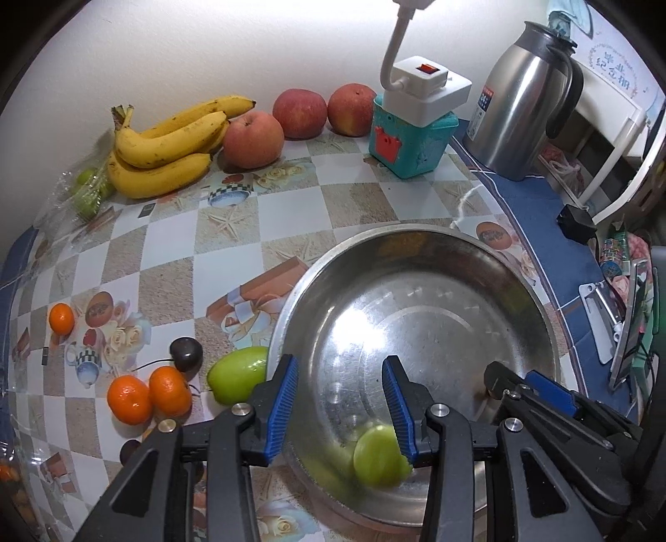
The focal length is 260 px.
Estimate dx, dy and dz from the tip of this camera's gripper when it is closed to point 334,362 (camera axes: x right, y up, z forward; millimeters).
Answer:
(-2, -15, 50)

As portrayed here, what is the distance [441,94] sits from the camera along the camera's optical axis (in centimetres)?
16.6

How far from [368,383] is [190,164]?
0.966 feet

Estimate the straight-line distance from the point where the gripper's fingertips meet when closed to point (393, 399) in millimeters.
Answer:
43

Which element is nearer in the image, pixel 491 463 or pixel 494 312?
pixel 491 463

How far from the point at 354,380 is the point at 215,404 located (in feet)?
0.348

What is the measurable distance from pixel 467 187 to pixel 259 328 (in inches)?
11.46

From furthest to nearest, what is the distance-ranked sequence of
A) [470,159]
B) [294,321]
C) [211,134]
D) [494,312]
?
[470,159] → [211,134] → [494,312] → [294,321]

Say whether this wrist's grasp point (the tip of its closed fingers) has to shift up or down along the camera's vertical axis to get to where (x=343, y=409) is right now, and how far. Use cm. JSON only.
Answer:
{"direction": "down", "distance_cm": 4.7}

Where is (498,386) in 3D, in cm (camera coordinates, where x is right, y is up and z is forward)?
(10.5, -6.0, 13.4)

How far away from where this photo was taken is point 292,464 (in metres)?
0.123

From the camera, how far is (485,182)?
0.288 metres

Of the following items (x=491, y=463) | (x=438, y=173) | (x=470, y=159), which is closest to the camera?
(x=491, y=463)

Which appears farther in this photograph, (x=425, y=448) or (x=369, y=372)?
(x=369, y=372)

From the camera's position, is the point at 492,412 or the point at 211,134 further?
the point at 211,134

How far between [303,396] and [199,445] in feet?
0.331

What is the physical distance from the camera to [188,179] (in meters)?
0.243

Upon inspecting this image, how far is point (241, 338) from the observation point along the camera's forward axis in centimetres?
18.5

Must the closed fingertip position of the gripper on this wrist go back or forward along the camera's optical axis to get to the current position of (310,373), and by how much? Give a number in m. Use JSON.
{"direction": "forward", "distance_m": 0.041}

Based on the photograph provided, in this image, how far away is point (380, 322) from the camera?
19.8 cm

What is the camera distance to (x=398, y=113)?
0.188 meters

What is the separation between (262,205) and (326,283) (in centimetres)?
12.1

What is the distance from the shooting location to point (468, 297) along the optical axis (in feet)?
0.687

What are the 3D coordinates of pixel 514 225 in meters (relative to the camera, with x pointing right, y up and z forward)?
(0.224, 0.086, 0.259)

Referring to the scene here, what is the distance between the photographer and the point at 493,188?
28.4 centimetres

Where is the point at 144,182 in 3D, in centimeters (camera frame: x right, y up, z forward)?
(-23.4, 13.4, 22.3)

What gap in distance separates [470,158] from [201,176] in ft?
1.254
